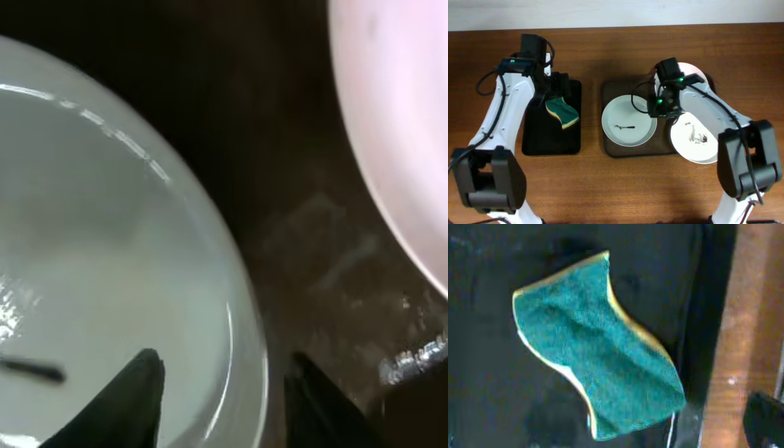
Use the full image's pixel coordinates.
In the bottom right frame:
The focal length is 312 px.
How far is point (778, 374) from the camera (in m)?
0.242
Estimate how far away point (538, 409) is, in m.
0.230
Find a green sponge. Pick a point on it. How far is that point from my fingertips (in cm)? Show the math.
Where the fingertips would meet: at (599, 410), depth: about 9.5 cm
Green sponge: at (601, 357), depth: about 19.7 cm
Ahead = object depth - fingertip depth = 19.7 - 9.5 = 10.2 cm
Right of the fingertips: about 0.0 cm
Down from the fingertips: about 0.3 cm
Straight-line distance = sqrt(ahead^2 + right^2 + down^2) = sqrt(10.2^2 + 0.0^2 + 0.3^2) = 10.2 cm
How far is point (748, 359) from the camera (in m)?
0.239
